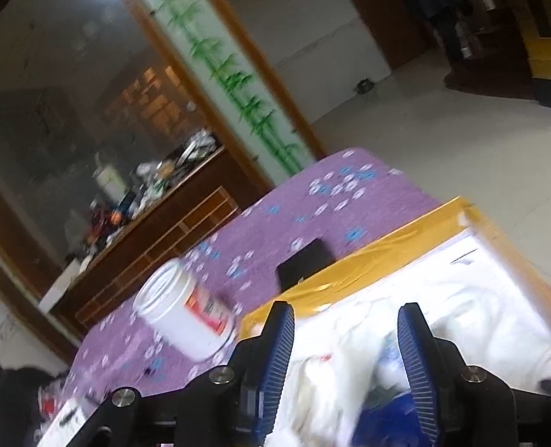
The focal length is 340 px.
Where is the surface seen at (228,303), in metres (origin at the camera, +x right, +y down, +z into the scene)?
(-0.069, 0.113, 0.469)

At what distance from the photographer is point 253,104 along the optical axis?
50.58 inches

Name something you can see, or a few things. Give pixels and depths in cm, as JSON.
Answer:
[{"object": "blue pack", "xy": [387, 428], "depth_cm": 14.5}, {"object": "white jar", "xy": [190, 313], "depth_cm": 37.5}, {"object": "black phone", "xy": [305, 264], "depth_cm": 41.0}, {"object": "cluttered wooden counter", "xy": [157, 220], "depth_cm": 122.8}]

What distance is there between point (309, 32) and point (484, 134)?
3051mm

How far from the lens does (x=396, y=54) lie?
4095 mm

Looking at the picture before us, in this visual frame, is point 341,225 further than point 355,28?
No

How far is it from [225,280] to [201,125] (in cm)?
90.3

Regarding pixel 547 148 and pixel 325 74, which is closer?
pixel 547 148

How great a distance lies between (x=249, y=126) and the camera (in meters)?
1.31

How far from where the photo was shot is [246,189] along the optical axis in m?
1.26

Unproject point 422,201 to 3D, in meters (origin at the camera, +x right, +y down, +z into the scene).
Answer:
(0.170, -0.026, 0.365)

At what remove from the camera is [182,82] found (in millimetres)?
1111

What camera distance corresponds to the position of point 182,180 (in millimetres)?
1205

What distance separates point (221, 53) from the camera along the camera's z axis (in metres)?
1.19

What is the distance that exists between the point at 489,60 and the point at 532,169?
1.43 metres

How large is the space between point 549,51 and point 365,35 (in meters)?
3.22

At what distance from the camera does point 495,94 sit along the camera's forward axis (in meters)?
2.01

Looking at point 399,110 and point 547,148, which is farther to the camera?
point 399,110
